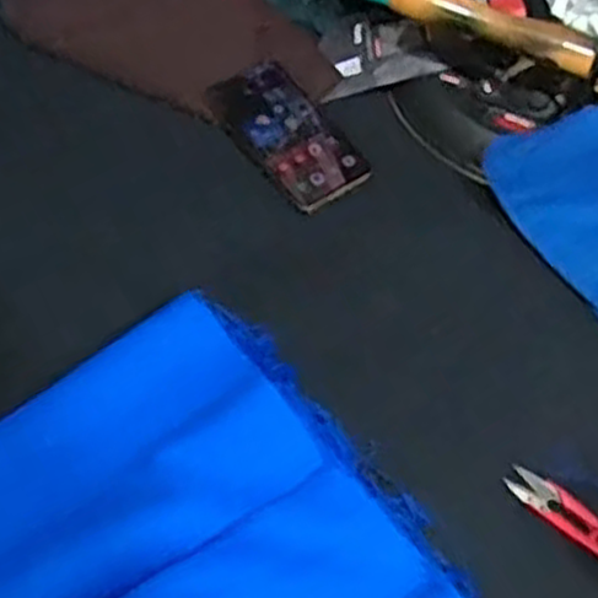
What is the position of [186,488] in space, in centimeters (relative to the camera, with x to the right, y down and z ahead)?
(-7.5, 12.6, 62.2)

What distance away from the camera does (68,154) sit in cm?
89.5

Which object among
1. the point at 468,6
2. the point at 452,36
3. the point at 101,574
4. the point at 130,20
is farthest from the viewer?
the point at 130,20

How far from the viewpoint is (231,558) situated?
60.6cm

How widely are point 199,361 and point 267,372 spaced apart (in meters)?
0.048

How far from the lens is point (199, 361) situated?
64.6cm

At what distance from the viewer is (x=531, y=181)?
70.5cm

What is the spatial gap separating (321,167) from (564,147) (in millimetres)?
198

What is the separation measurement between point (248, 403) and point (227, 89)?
1.128ft

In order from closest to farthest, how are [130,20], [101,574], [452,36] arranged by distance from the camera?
1. [101,574]
2. [452,36]
3. [130,20]

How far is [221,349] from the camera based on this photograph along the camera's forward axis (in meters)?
0.645

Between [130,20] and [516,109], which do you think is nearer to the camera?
[516,109]

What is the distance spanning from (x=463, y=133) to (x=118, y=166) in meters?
0.319

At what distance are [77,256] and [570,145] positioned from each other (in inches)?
17.53

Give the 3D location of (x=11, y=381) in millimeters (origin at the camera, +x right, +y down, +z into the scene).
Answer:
(-270, 77, 880)

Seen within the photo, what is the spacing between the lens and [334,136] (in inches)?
31.74

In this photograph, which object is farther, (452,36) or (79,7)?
(79,7)

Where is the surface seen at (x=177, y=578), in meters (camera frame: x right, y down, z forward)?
(-0.079, 0.182, 0.608)

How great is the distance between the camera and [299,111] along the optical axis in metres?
0.814

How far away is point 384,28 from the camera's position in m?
0.843

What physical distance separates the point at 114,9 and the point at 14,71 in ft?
0.388

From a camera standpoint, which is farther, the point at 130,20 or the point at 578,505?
the point at 130,20

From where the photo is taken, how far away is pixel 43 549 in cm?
61.5
